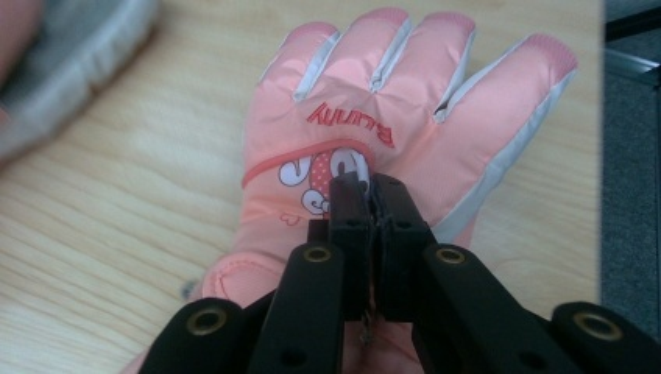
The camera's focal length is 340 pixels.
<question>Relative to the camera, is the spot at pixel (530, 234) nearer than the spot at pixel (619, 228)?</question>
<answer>Yes.</answer>
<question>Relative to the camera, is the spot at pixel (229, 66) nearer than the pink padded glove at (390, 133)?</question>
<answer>No.</answer>
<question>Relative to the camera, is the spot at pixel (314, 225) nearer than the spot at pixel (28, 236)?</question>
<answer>Yes.</answer>
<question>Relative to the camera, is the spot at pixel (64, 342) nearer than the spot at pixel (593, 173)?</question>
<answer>Yes.</answer>
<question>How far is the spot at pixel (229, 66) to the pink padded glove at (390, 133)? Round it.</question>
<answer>Around 10 cm.</answer>
